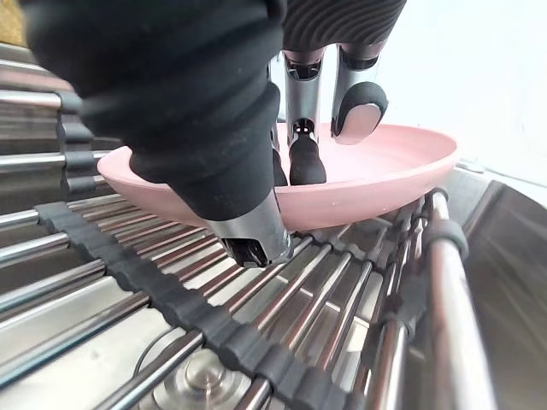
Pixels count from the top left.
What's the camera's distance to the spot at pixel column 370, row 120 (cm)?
Close to 13 cm.
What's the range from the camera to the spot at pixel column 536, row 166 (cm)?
Estimated at 32 cm.
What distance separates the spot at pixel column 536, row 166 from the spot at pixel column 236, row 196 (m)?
0.44 m
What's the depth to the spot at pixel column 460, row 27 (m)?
Maybe 0.34 m.
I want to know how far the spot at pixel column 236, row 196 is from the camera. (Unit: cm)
About 6 cm from the camera.
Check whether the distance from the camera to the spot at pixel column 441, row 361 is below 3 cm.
No
